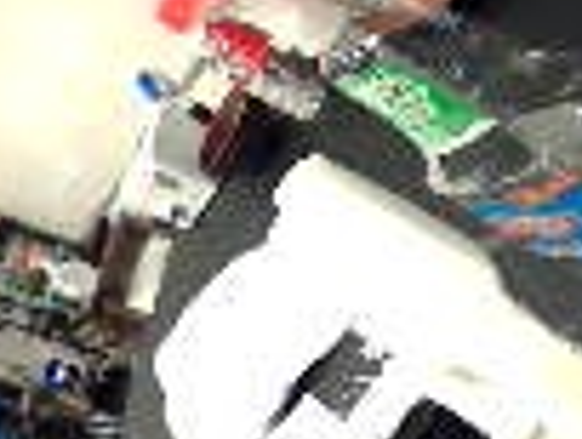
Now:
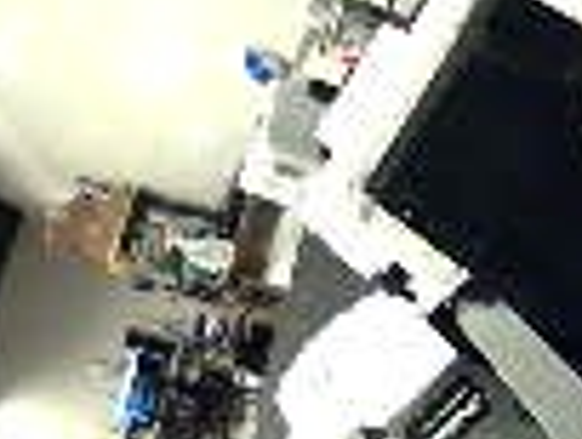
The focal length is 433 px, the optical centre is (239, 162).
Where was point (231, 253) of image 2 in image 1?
[94, 279]
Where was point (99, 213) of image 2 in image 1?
out of view
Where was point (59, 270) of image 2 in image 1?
out of view
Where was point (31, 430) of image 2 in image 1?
out of view
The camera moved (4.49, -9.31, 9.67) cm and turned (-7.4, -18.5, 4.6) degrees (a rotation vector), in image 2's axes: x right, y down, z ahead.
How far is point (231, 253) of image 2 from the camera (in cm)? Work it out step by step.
Match in image 1: (94, 279)
Lens distortion: too large to triangulate
Depth ≈ 164.0 cm
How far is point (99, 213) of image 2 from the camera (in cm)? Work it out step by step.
Match in image 1: out of view, so can't triangulate
Depth ≈ 256.0 cm
